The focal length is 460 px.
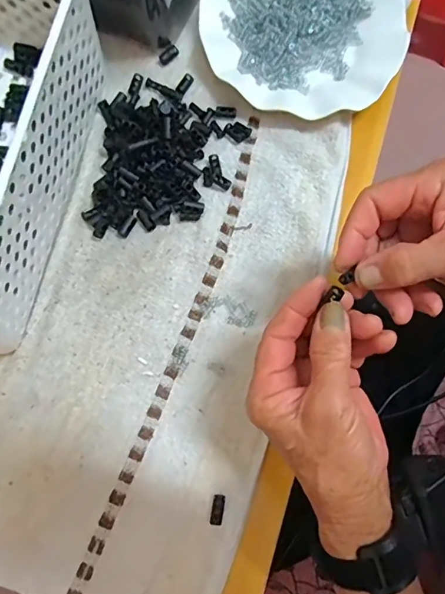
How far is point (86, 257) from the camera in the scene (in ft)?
1.304

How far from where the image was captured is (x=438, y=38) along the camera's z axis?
97.0cm

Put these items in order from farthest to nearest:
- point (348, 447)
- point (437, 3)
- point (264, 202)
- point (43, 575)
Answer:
1. point (437, 3)
2. point (264, 202)
3. point (43, 575)
4. point (348, 447)

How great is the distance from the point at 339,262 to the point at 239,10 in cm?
29.1

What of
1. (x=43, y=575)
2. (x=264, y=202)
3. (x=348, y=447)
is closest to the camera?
(x=348, y=447)

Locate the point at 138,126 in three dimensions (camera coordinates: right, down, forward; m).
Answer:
(-0.069, -0.142, 0.401)

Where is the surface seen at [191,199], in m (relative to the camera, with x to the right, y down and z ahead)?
(-0.025, -0.082, 0.399)

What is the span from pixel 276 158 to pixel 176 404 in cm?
22.8

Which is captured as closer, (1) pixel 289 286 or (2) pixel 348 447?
(2) pixel 348 447

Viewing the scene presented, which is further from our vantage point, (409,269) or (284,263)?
(284,263)

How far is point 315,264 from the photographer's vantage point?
386 mm

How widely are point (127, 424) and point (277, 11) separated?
38.4 cm

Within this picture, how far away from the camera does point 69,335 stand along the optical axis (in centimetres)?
38.0

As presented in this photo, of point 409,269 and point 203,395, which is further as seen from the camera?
point 203,395

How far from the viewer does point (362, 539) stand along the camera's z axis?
0.845 ft

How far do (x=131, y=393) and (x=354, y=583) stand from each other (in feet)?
0.671

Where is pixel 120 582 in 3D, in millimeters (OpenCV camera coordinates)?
(-74, 208, 334)

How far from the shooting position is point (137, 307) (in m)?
0.386

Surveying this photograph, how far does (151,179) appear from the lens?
15.60 inches

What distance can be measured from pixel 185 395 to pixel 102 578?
0.466ft

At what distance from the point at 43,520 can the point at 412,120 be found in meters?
1.102

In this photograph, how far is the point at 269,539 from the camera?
13.43 inches

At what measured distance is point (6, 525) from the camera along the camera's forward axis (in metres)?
0.345
